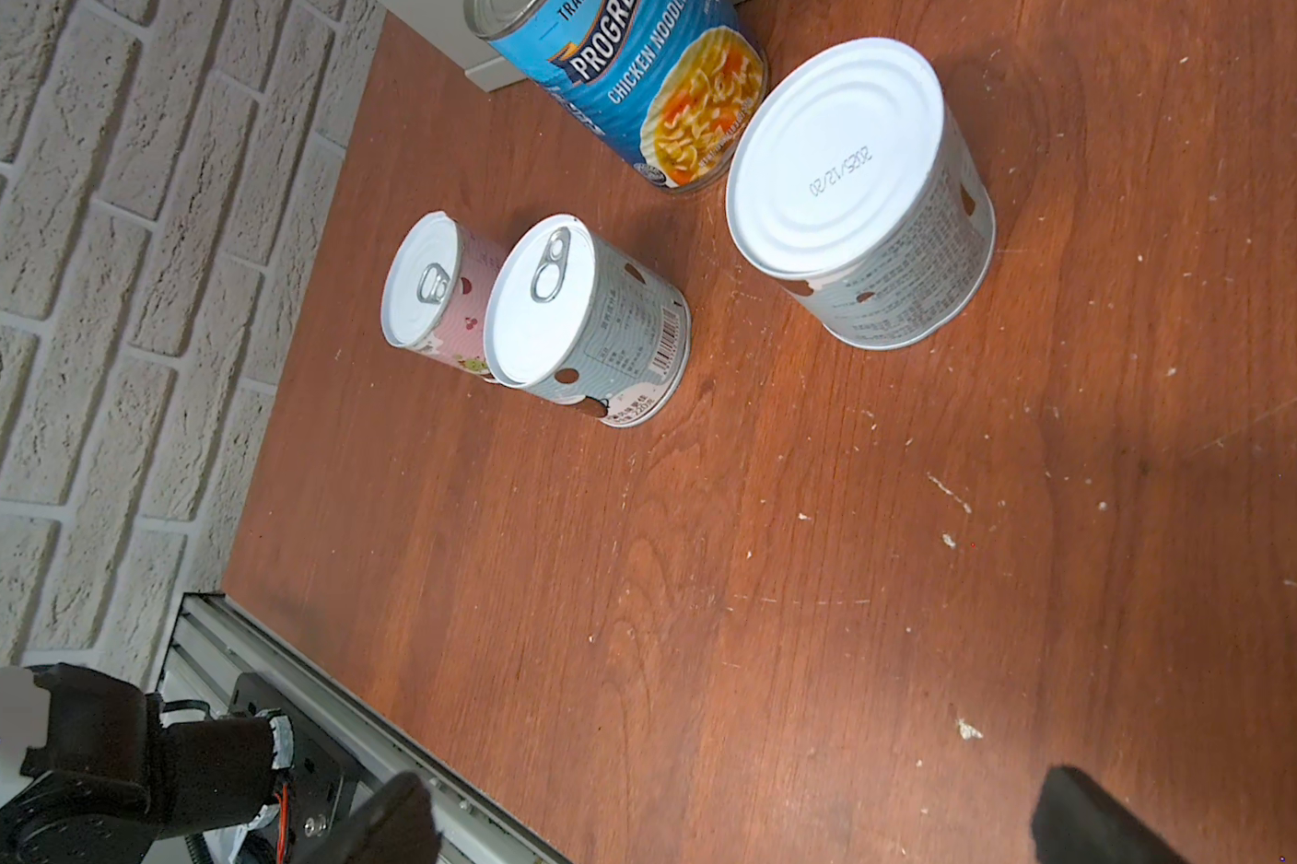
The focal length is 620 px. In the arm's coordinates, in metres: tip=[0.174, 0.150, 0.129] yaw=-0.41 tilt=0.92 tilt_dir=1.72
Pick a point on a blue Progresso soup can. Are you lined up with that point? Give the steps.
Blue Progresso soup can: at (594, 1)
Where the gripper would land, going straight down: (958, 717)
Gap right in the image ~ -0.084 m
Gap up in the image ~ 0.237 m
Image right, in the arm's axes = (cos(yaw), sin(yaw)) = (cos(-0.41), sin(-0.41)) = (0.917, -0.399)
Image up, in the arm's axes = (-sin(yaw), cos(yaw)) = (0.399, 0.917)
Move = gap right * image right + gap up * image up = -0.084 * (0.917, -0.399) + 0.237 * (0.399, 0.917) = (0.018, 0.251) m
Goal = tip + move = (0.174, 0.150) + (0.018, 0.251) = (0.192, 0.401) m
Distance to move = sqrt(0.018**2 + 0.251**2) = 0.252 m
Lined up (within 0.02 m)? 0.252 >= 0.02, so no
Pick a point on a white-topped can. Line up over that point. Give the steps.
White-topped can: at (447, 262)
Where the gripper would land, going straight down: (958, 717)
Gap right in the image ~ -0.233 m
Gap up in the image ~ 0.204 m
Image right, in the arm's axes = (cos(yaw), sin(yaw)) = (cos(-0.41), sin(-0.41)) = (0.917, -0.399)
Image up, in the arm's axes = (-sin(yaw), cos(yaw)) = (0.399, 0.917)
Move = gap right * image right + gap up * image up = -0.233 * (0.917, -0.399) + 0.204 * (0.399, 0.917) = (-0.132, 0.280) m
Goal = tip + move = (0.174, 0.150) + (-0.132, 0.280) = (0.042, 0.430) m
Distance to move = sqrt((-0.132)**2 + 0.280**2) = 0.310 m
Lined up to begin with (within 0.02 m)? 0.310 >= 0.02, so no
